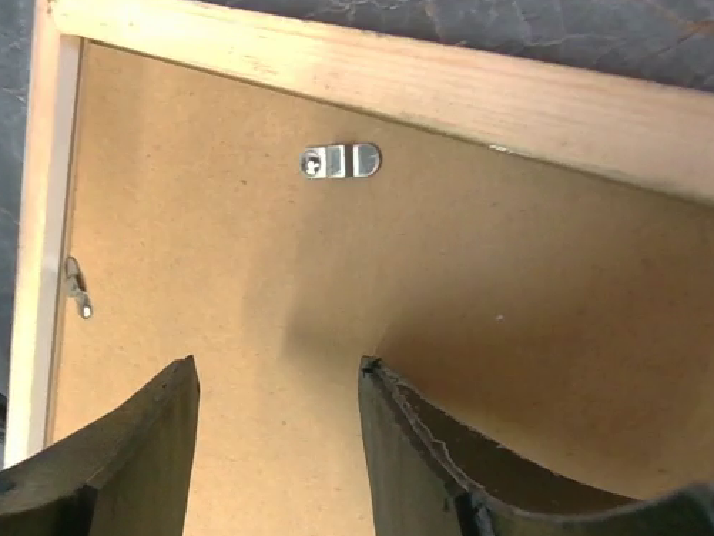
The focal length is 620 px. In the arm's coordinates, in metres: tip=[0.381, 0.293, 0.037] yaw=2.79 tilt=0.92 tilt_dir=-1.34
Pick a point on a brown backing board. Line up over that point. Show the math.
Brown backing board: pixel (650, 335)
Where the gripper would land: (319, 357)
Gap right in the image ~ 0.075 m
Gap up in the image ~ 0.016 m
Image right, in the arm's axes = (cos(yaw), sin(yaw)) = (cos(2.79), sin(2.79)) = (-0.939, 0.344)
Image up, in the arm's axes = (-sin(yaw), cos(yaw)) = (-0.344, -0.939)
Move = gap right * image right + gap up * image up = 0.075 * (-0.939, 0.344) + 0.016 * (-0.344, -0.939) = (-0.076, 0.011) m
Target = tip + move = (0.381, 0.293) + (-0.076, 0.011) = (0.305, 0.304) m
Length of the move = sqrt((-0.076)**2 + 0.011**2) = 0.077 m
Lined up to begin with (within 0.02 m)? 0.077 >= 0.02, so no
